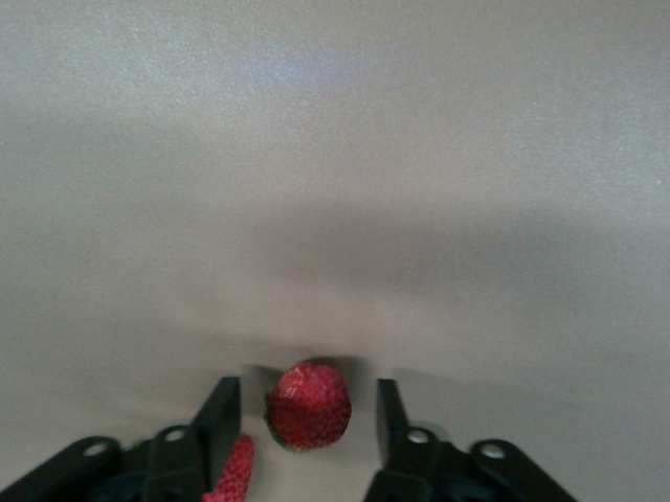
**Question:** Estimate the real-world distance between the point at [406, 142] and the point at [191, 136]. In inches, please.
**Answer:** 3.1 in.

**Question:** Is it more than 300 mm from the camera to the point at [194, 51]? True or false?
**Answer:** False.

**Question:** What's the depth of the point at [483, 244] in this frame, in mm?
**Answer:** 153 mm.

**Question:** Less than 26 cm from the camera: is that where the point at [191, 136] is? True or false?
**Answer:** True.

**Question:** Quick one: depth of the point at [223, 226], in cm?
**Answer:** 15.3 cm.

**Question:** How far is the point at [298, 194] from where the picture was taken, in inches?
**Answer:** 5.9 in.

